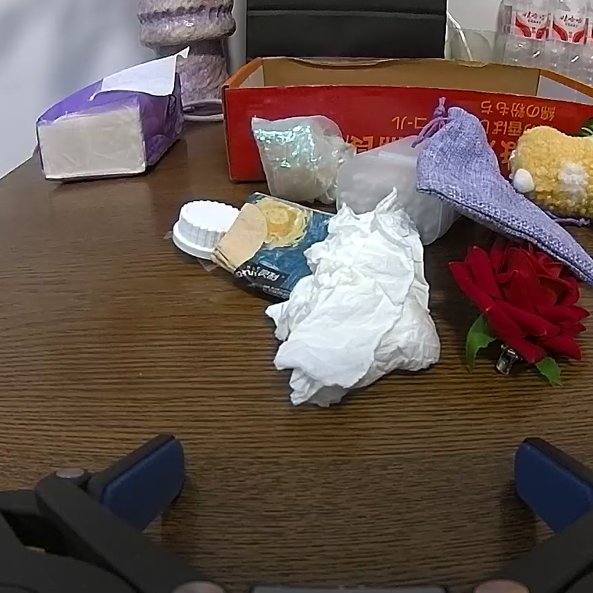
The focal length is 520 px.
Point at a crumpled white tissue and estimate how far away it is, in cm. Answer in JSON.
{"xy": [354, 308], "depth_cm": 18.3}
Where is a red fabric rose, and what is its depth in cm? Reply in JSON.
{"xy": [521, 302], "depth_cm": 18.7}
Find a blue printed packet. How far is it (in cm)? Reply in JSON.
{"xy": [271, 246], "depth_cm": 23.9}
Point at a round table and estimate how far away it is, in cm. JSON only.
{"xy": [7, 336], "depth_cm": 20.8}
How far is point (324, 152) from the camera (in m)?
0.29
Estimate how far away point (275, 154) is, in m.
0.29
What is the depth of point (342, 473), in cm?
15.5
